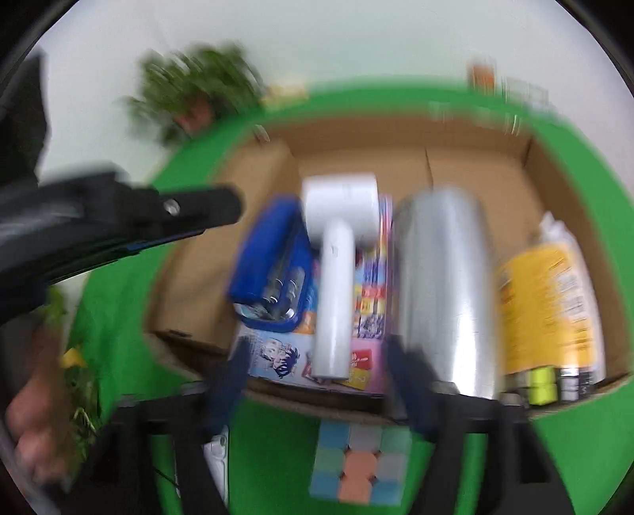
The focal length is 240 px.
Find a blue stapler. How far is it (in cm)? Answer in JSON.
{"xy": [272, 279], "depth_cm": 18.4}
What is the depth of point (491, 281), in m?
0.148
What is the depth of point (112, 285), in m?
0.394
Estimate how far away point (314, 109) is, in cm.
58.6
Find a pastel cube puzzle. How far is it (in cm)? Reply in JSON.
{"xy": [359, 462], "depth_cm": 16.6}
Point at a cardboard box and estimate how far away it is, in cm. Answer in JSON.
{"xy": [503, 165], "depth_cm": 28.2}
